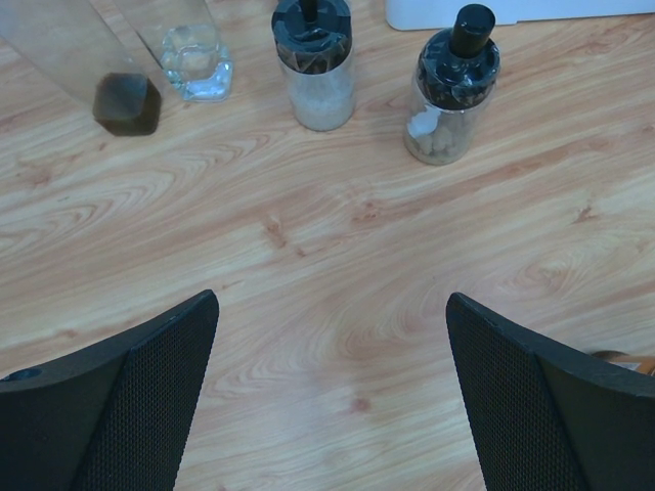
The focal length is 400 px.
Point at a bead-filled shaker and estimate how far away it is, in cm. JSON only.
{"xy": [457, 69], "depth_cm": 27.6}
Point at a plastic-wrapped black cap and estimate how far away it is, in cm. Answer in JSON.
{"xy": [476, 19], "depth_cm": 25.1}
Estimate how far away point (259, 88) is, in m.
0.417
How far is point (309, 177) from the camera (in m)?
0.387
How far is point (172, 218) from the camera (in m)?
0.387
